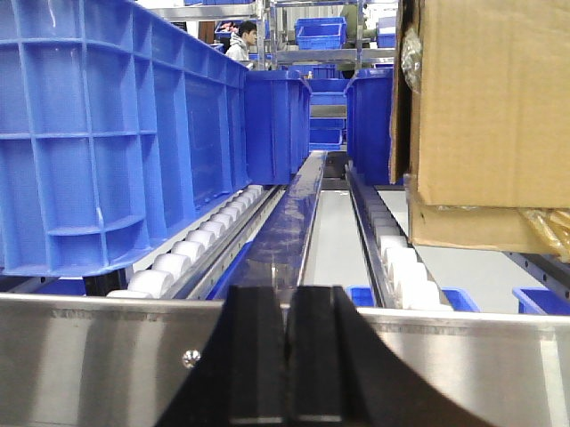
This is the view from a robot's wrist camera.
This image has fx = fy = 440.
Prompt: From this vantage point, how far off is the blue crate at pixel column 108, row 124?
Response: Approximately 26.1 centimeters.

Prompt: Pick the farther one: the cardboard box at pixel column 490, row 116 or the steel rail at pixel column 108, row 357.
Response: The cardboard box is the farther one.

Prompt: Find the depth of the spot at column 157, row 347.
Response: 20.7 centimeters, roughly.

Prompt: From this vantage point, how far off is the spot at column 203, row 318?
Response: Around 20.3 centimeters.

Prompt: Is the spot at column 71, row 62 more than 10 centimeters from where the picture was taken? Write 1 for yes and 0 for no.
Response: 1

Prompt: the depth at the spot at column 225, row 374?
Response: The camera is 7.8 centimeters from the spot at column 225, row 374.

